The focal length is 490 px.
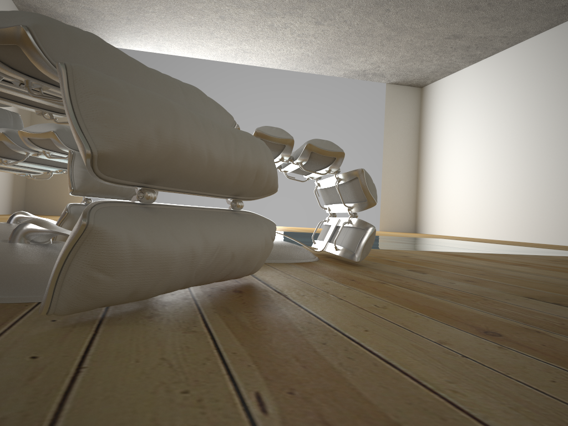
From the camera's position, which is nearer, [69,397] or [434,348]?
[69,397]

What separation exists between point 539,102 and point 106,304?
20.2 ft

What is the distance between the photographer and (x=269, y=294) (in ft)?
2.85

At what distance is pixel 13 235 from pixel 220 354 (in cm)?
60

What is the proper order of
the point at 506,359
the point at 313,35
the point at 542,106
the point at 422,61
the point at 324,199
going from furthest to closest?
the point at 422,61
the point at 313,35
the point at 542,106
the point at 324,199
the point at 506,359

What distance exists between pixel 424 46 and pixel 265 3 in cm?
227

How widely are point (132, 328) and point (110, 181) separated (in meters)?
0.18

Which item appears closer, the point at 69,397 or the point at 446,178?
the point at 69,397

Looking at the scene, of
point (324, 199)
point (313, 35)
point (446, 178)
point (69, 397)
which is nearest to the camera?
point (69, 397)

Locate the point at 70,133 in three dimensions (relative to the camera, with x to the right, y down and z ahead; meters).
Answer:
(-0.66, -0.20, 1.52)

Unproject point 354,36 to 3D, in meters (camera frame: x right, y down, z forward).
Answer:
(0.88, -2.03, 6.15)

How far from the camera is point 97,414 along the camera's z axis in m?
0.33

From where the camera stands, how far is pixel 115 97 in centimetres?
57

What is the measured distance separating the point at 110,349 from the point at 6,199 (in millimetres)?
6282

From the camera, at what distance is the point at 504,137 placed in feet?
20.5

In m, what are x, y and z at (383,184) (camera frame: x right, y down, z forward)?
(1.64, -0.22, 8.08)

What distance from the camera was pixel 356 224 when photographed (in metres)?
1.54

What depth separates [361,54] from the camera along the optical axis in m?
6.79

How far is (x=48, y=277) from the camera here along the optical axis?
73 centimetres

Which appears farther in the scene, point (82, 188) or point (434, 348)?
point (82, 188)

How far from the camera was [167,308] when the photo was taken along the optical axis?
0.69 metres

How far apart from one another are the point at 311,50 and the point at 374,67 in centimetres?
115

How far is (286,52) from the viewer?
22.6 feet
